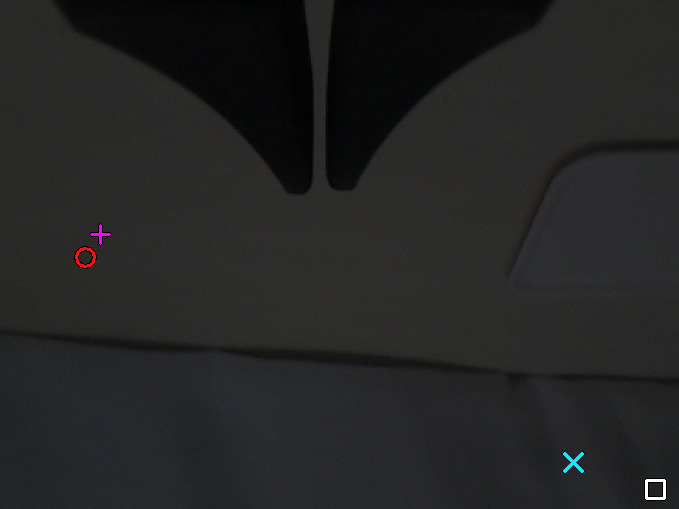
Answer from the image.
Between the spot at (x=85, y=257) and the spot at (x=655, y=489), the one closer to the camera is the spot at (x=85, y=257).
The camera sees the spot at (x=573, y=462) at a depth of 63.2 centimetres.
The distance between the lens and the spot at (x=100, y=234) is 48.2 centimetres.
